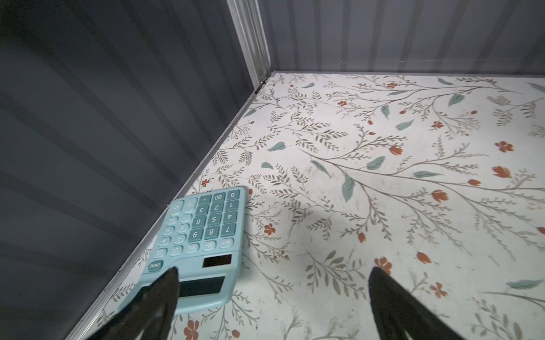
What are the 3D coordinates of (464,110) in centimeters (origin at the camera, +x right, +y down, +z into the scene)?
(27.9, -8.1, 27.8)

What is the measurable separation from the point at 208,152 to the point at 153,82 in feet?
0.55

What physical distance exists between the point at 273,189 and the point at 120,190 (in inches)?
9.19

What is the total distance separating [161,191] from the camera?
1.153ft

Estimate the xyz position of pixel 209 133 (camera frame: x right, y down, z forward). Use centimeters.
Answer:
(-14.0, -7.6, 42.2)

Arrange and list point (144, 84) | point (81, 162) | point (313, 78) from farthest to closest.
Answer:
point (313, 78)
point (144, 84)
point (81, 162)

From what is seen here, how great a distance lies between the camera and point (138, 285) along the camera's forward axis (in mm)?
211

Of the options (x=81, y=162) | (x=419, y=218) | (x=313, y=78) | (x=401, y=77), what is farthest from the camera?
(x=313, y=78)

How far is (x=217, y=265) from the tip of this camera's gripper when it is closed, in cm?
13.6

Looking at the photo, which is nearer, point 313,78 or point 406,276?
point 406,276

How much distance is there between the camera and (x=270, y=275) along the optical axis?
0.21 metres

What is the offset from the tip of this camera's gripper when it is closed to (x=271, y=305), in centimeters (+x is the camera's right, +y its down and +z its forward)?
(0.0, 8.0, 10.3)

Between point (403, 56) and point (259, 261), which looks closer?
point (259, 261)

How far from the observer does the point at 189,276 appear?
205 mm

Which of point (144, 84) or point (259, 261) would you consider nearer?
point (259, 261)

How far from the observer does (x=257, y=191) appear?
11.09 inches

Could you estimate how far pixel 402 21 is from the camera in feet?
1.10

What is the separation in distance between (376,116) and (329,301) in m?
0.26

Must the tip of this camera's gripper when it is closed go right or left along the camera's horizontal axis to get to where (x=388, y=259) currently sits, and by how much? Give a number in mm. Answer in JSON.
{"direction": "right", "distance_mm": 119}

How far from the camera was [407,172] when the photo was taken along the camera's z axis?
0.24 metres

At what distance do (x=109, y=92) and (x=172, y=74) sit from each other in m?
0.10

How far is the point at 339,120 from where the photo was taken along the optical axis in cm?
32.6

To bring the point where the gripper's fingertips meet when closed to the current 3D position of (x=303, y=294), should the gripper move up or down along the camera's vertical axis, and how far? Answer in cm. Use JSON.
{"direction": "down", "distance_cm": 6.8}

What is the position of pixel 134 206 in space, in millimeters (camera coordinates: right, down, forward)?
(-227, 57, 314)

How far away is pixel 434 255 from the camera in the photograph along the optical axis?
0.620 feet

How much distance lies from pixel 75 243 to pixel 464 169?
50.4cm

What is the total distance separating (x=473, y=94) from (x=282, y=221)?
34.1cm
